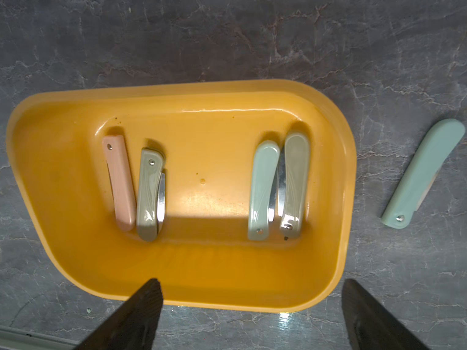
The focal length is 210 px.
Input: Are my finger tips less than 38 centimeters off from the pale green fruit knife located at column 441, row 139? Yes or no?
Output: Yes
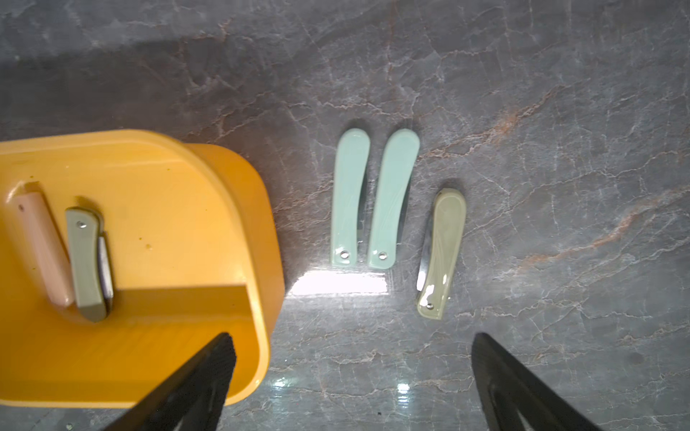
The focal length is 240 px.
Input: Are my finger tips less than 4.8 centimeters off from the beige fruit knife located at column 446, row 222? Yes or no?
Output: No
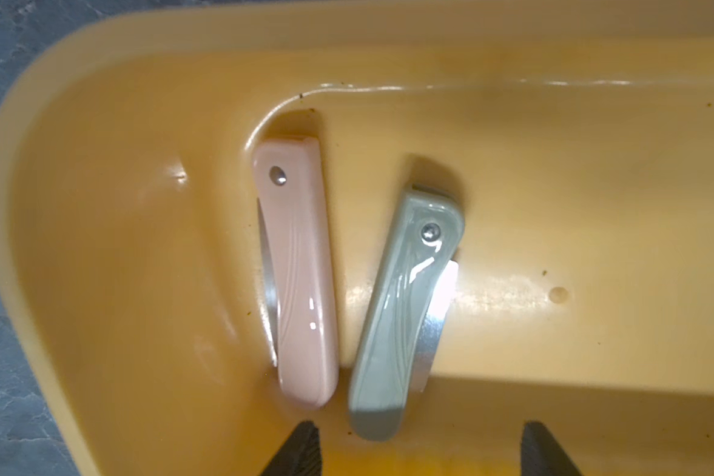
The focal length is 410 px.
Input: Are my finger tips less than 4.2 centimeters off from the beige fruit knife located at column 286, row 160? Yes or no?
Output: No
